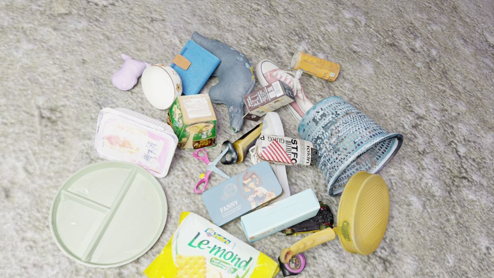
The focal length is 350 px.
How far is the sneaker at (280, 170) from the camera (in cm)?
88.1
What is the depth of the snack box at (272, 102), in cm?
91.5
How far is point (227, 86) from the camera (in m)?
0.932
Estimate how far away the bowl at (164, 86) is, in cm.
89.6
